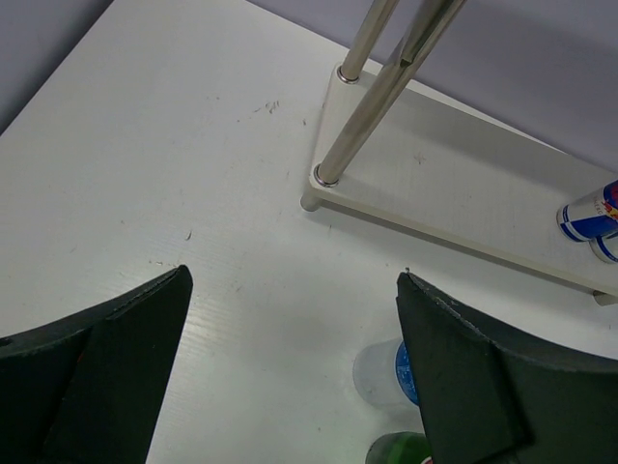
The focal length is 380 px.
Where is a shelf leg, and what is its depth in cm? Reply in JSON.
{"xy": [436, 14], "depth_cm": 22.9}
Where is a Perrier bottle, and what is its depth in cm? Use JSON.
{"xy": [404, 447], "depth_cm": 33.6}
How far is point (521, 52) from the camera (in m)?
0.526
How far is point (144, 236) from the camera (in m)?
0.399
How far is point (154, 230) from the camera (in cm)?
40.5
